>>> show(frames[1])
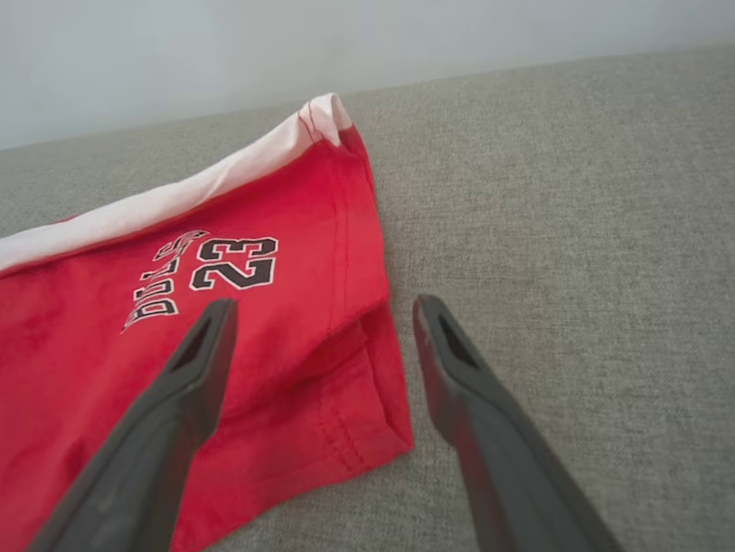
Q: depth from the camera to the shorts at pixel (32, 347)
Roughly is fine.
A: Roughly 15cm.
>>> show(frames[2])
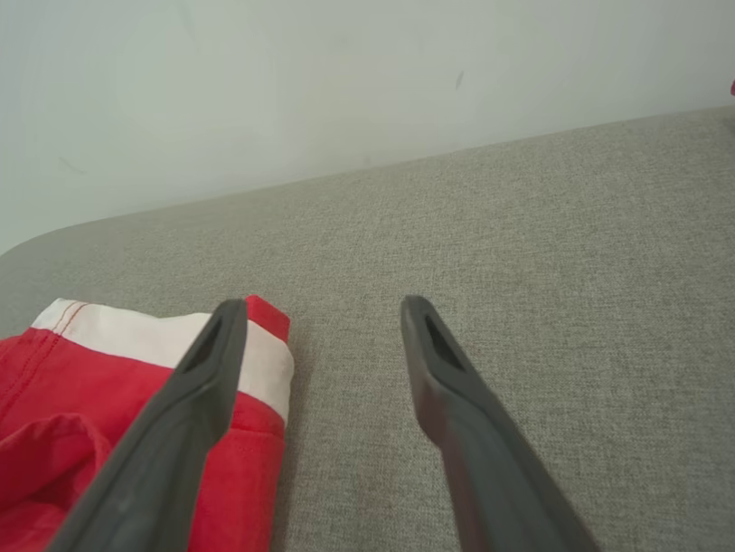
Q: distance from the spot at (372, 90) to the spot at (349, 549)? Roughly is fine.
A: roughly 40cm
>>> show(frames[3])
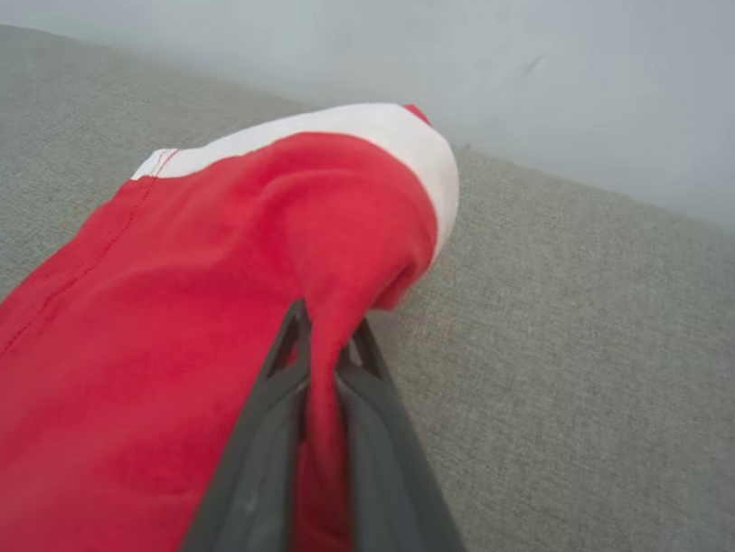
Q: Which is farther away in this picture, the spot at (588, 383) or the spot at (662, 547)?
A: The spot at (588, 383) is deeper.
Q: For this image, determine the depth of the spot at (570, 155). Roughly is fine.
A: The spot at (570, 155) sits about 39cm away.
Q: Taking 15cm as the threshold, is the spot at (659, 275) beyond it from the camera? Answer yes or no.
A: yes
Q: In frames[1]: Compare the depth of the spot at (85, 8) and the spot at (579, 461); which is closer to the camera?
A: The spot at (579, 461) is nearer.
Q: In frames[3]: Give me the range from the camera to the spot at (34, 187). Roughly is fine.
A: Close to 17cm.
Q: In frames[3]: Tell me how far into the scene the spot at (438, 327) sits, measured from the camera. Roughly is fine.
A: Estimated at 17cm.
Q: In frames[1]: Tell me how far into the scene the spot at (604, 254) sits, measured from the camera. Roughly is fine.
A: I'd say 14cm.
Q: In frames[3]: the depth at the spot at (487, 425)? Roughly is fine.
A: Somewhere near 15cm.
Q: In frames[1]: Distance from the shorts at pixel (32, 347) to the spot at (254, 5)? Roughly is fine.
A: Best guess: 31cm.
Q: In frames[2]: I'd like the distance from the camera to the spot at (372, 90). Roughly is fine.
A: 43cm, roughly.
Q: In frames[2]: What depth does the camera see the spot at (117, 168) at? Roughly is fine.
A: Around 55cm.
